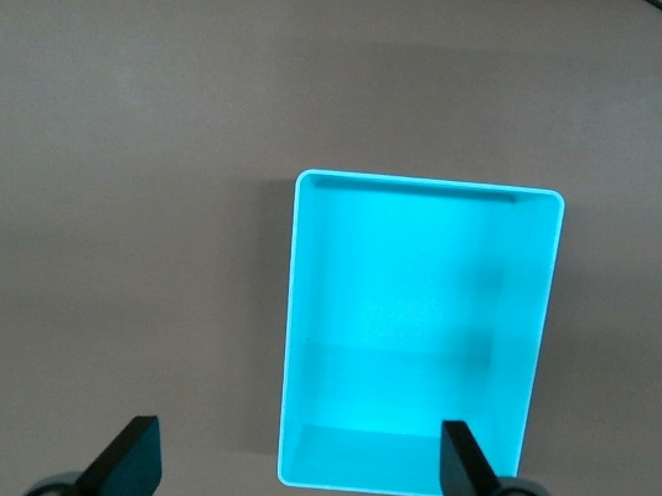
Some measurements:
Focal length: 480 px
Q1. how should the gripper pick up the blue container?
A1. pinch it by the rim

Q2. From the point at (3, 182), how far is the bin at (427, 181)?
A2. approximately 47.0 cm

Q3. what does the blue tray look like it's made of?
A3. smooth plastic, by the look

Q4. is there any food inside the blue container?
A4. no, there isn't any food in it.

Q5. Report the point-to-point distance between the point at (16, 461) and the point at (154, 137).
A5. approximately 45.1 cm

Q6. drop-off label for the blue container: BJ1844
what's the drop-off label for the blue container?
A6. the drop-off label is BJ1844.

